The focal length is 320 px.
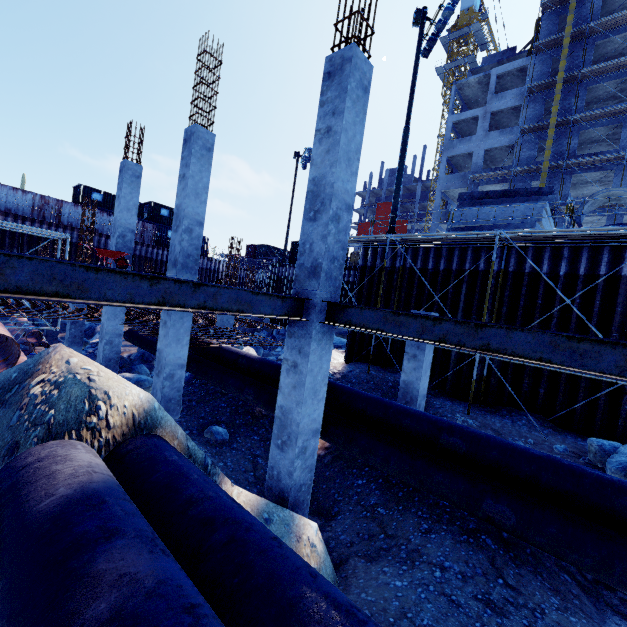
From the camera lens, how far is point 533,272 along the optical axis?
11380mm

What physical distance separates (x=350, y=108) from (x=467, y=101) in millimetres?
45870

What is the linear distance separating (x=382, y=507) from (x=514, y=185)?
119 feet

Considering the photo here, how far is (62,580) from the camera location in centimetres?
194

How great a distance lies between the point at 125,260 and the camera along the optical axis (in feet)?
31.5

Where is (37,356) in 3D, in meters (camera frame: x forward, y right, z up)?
(4.73, -4.10, -0.64)

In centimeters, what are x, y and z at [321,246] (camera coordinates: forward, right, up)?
(529, 13, 110)

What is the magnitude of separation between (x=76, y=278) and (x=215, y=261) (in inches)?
1393

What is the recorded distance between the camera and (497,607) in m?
4.41

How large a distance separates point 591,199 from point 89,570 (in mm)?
14682

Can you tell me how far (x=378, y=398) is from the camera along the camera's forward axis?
24.0ft

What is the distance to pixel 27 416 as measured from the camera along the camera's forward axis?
4.12m

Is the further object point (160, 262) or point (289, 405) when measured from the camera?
point (160, 262)

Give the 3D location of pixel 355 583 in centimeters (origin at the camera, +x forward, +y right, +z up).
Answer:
(509, 67, -432)

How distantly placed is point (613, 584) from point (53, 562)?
6446mm

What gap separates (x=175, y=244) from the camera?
8.67 meters

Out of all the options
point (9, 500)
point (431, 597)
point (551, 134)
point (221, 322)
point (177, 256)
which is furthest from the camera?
point (551, 134)

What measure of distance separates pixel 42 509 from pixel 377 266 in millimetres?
14370

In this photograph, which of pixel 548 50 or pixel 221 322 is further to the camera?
pixel 548 50

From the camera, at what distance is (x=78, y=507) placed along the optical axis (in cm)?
247

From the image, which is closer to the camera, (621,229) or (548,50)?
(621,229)

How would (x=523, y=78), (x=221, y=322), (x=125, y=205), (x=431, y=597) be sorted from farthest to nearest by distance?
1. (x=523, y=78)
2. (x=221, y=322)
3. (x=125, y=205)
4. (x=431, y=597)

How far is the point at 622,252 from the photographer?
9.89 m
